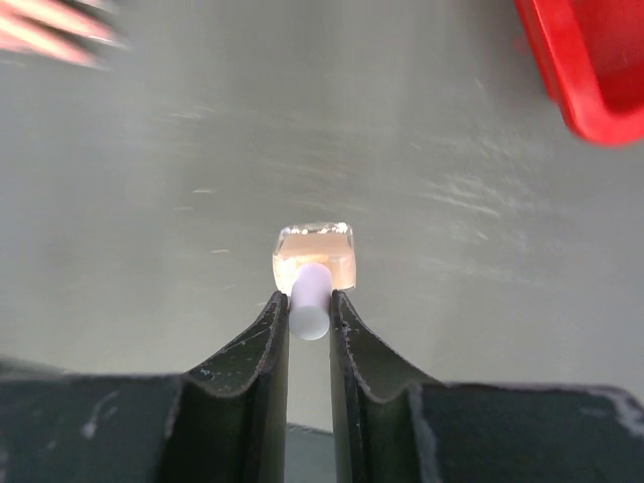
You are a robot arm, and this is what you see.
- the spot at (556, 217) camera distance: 26.3 centimetres
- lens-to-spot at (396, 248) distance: 29.0 centimetres
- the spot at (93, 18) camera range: 26.6 centimetres
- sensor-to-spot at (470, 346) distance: 30.5 centimetres
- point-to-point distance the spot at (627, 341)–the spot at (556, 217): 11.0 centimetres
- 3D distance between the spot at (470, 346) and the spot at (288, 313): 22.2 centimetres
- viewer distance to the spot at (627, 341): 28.3 centimetres
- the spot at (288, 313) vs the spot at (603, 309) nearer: The spot at (288, 313)
